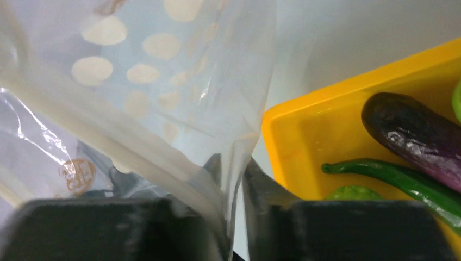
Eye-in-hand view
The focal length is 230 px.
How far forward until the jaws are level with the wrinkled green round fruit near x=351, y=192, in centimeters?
Approx. 0.6 cm.
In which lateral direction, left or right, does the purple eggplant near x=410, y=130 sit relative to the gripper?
Right.
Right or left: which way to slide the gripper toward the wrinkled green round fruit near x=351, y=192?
Right.
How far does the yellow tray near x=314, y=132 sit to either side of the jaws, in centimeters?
Right by 9.0 cm.
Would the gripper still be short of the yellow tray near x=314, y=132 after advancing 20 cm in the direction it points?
Nope.
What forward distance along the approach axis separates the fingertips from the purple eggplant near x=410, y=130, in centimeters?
Approx. 3.1 cm.
